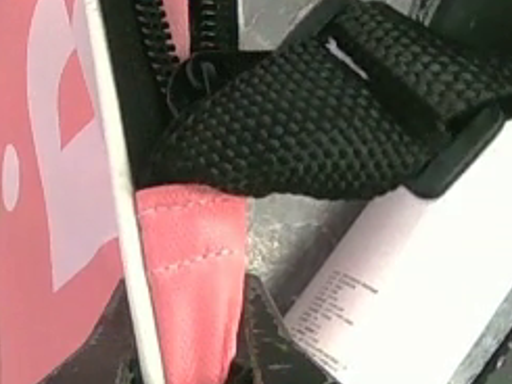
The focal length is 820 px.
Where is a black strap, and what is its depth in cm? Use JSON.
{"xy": [368, 105], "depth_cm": 10.4}
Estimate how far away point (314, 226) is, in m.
0.357
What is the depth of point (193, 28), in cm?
11.1
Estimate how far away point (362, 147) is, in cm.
10.1
